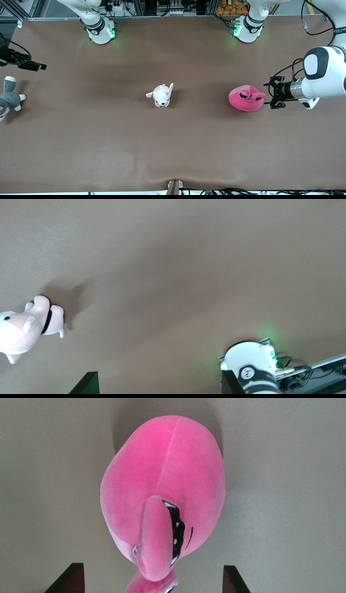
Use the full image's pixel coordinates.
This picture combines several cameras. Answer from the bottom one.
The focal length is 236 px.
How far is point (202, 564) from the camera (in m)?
0.401
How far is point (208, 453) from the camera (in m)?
0.245
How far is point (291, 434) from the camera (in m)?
0.275
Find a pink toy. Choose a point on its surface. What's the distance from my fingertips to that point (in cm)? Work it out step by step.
Where the fingertips would meet: pixel (153, 579), depth ≈ 16.4 cm
Pink toy: pixel (167, 493), depth ≈ 20.0 cm
Forward = object depth − fingertip depth = 20.0 − 16.4 = 3.6 cm
Right of the fingertips ≈ 0.9 cm
Down from the fingertips ≈ -6.0 cm
Straight-line distance = √(forward² + right² + down²) = √(3.6² + 0.9² + (-6.0)²) = 7.1 cm
